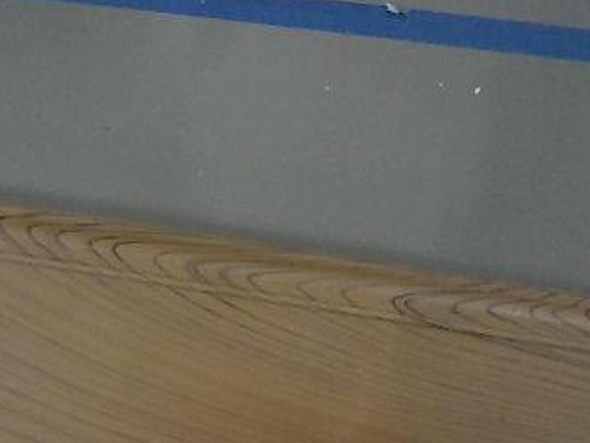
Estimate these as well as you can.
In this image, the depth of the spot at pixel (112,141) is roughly 25.0 centimetres.
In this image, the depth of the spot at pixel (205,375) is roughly 23.8 centimetres.
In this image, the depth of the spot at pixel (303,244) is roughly 25.4 centimetres.
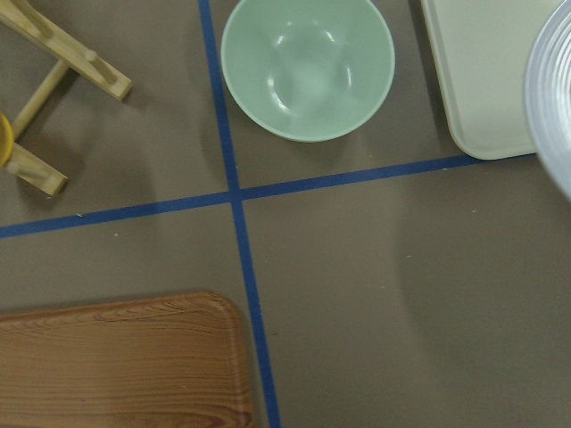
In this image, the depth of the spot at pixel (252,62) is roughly 34.5 centimetres.
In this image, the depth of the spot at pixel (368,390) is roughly 35.9 centimetres.
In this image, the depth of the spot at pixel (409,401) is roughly 35.8 centimetres.
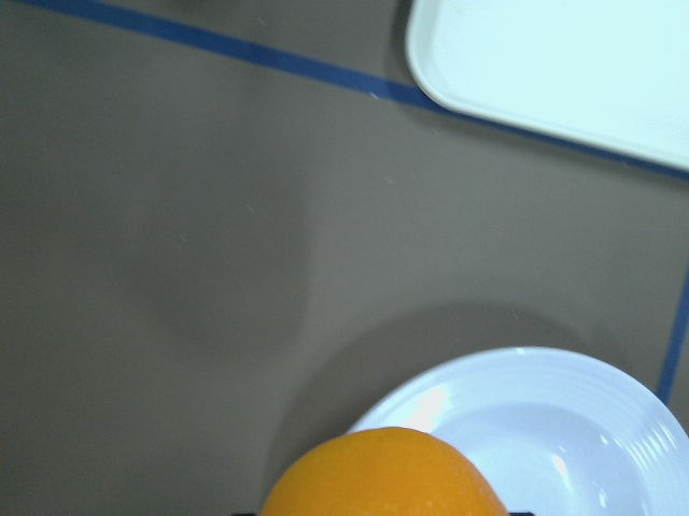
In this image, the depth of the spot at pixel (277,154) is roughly 25.6 centimetres.
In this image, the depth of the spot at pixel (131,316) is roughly 25.1 centimetres.
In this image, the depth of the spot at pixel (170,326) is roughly 25.4 centimetres.
